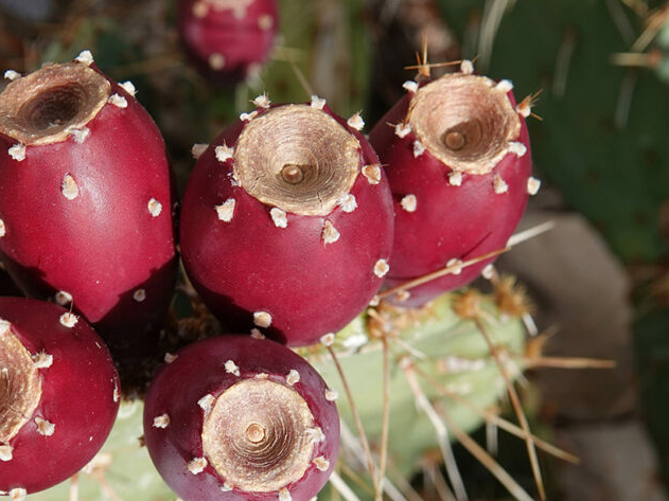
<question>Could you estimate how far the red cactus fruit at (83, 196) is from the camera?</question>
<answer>Approximately 25.7 cm.</answer>
